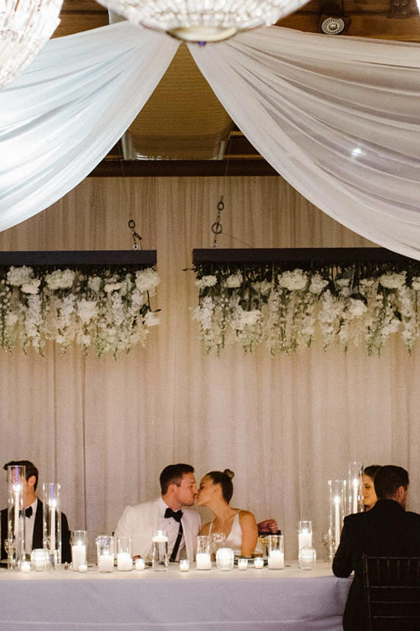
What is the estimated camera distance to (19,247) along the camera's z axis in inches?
376

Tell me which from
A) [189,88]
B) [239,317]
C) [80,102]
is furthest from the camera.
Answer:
[239,317]

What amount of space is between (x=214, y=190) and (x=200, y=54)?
5688 millimetres

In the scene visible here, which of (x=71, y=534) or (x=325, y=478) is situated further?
(x=325, y=478)

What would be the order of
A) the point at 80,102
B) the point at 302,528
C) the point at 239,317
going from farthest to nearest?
the point at 239,317
the point at 302,528
the point at 80,102

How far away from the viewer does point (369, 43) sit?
405 cm

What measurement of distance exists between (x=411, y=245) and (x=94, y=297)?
4160 millimetres

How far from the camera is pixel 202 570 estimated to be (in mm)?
6648

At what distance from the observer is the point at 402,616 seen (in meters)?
6.32

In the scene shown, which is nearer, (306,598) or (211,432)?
(306,598)

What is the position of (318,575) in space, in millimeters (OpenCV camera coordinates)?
(572, 1372, 6572)

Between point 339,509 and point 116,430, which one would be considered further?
point 116,430

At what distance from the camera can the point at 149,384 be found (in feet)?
30.9

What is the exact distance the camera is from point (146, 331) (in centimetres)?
832

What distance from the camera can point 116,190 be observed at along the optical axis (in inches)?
378

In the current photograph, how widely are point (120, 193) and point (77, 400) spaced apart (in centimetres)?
164

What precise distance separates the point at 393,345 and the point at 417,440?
742mm

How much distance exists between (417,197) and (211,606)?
300 centimetres

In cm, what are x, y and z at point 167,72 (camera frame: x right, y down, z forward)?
(-19, -110, 554)

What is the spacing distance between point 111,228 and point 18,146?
5.40 meters

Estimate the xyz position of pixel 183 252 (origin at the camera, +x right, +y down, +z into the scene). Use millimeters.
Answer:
(-206, -496, 9580)

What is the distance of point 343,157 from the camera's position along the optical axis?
13.6ft

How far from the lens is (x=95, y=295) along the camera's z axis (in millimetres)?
8105
